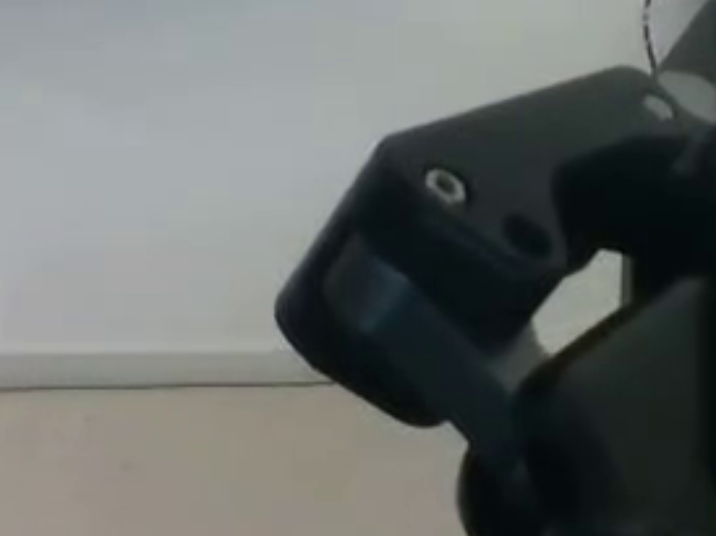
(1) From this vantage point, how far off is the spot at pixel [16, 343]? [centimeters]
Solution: Approx. 40.2 cm.
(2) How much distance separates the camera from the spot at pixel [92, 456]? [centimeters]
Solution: Approx. 46.3 cm.
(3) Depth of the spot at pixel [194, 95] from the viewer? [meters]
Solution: Approx. 0.341 m.
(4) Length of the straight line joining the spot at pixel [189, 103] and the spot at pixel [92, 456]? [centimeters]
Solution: Approx. 15.5 cm.
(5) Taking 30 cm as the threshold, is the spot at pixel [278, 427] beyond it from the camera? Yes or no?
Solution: Yes.
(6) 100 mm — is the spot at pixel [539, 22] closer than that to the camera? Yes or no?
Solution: No.
